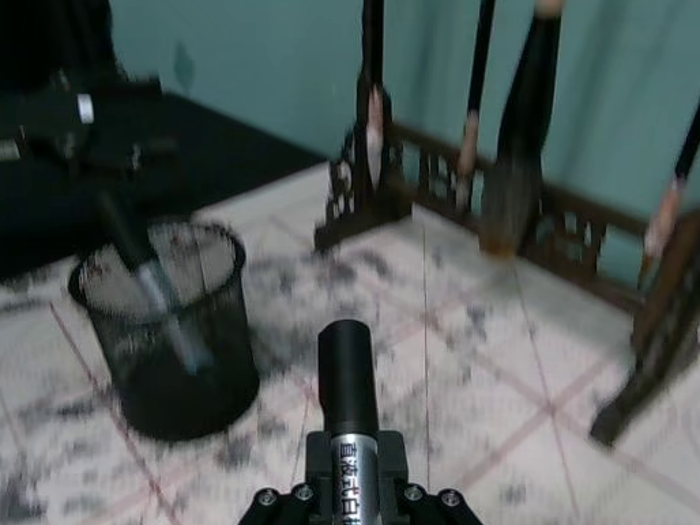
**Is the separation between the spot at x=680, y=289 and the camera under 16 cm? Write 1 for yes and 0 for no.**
0

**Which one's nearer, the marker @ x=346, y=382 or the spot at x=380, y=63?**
The marker @ x=346, y=382.

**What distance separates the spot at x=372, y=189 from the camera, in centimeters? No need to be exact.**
~45 cm.

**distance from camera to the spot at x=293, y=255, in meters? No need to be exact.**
~0.45 m.

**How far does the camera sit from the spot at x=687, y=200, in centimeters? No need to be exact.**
~37 cm.

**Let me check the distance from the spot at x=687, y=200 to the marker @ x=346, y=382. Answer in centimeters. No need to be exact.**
~31 cm.

